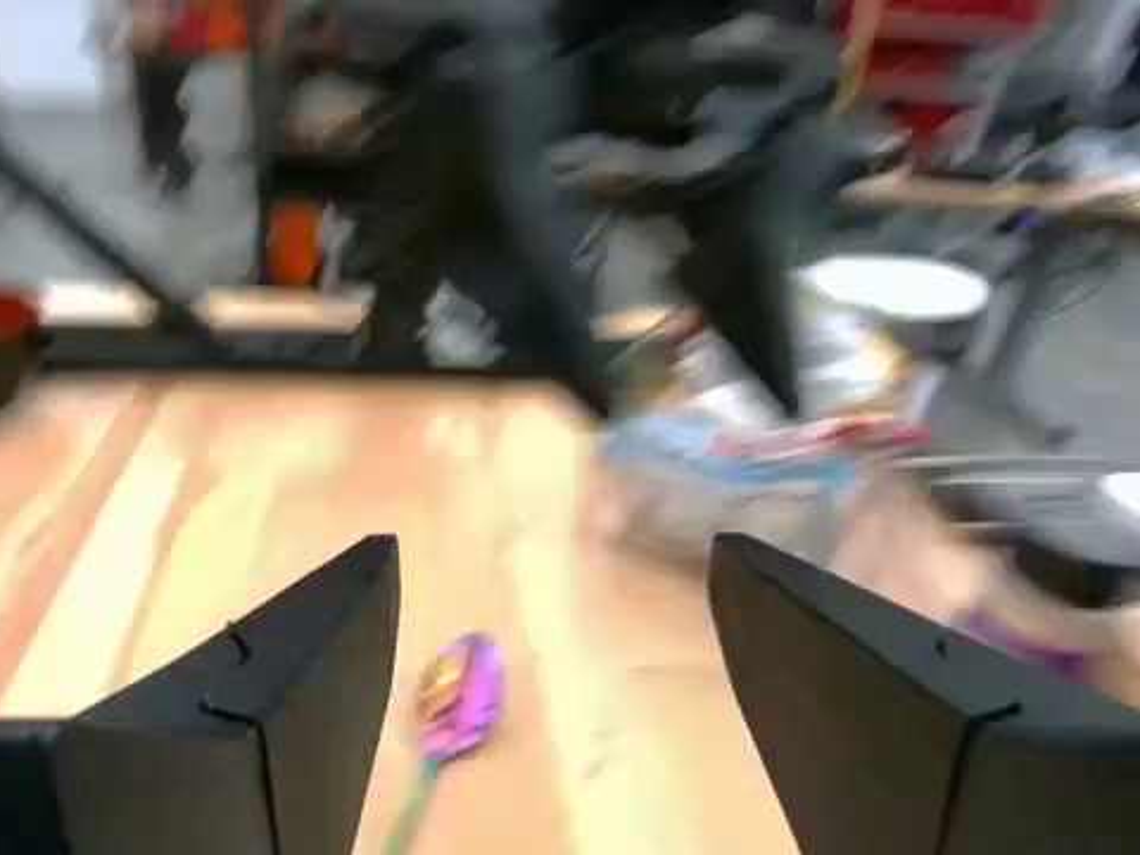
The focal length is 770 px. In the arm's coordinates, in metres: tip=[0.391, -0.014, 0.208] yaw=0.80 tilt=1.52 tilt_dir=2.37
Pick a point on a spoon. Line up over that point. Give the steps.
Spoon: at (457, 692)
Spot straight below the gripper: below the picture
Offset right in the picture ≈ -0.014 m
Offset up in the picture ≈ 0.179 m
Picture right, in the arm's axes = (cos(yaw), sin(yaw)) = (cos(0.80), sin(0.80)) = (0.697, 0.717)
Picture up, in the arm's axes = (-sin(yaw), cos(yaw)) = (-0.717, 0.697)
Move = offset right · picture right + offset up · picture up = -0.014 · (0.697, 0.717) + 0.179 · (-0.717, 0.697) = (-0.138, 0.115) m
Goal = tip + move = (0.391, -0.014) + (-0.138, 0.115) = (0.253, 0.101) m
Distance to move = √((-0.138)² + 0.115²) = 0.180 m
Lined up before the move (within 0.02 m)? 0.180 ≥ 0.02, so no
